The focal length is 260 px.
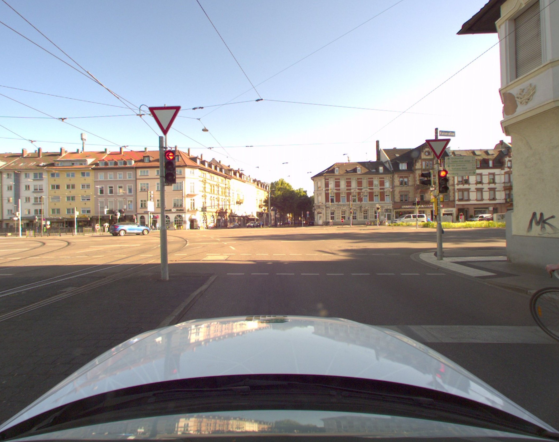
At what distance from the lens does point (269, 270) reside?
293 inches

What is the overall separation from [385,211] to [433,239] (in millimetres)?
43970

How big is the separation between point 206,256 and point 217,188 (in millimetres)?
60522

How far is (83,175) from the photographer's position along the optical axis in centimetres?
5765

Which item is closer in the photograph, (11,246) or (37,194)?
(11,246)

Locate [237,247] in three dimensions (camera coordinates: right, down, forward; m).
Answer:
(-2.21, 1.36, 13.05)

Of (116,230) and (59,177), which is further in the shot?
(59,177)

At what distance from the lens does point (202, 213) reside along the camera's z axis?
60053mm

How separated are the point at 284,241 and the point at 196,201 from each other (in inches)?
1812

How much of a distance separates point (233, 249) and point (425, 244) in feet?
34.0

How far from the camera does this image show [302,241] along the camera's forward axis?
1630cm

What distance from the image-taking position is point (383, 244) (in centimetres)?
1460

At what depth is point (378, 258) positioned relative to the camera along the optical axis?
9974 millimetres

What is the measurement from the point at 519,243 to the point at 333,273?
5.43m

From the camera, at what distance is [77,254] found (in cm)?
1112

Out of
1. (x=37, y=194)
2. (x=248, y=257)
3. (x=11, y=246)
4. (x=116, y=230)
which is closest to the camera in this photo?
(x=248, y=257)

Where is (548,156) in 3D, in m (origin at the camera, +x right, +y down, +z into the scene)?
(6.86, -1.63, 7.03)

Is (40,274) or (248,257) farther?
(248,257)

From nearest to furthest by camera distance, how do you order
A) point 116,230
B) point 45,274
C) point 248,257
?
point 45,274, point 248,257, point 116,230

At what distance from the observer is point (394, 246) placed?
13.7 metres

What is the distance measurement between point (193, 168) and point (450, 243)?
53.5m

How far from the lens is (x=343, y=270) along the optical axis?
7.59 meters

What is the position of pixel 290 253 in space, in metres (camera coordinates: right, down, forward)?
(0.43, 1.38, 11.24)
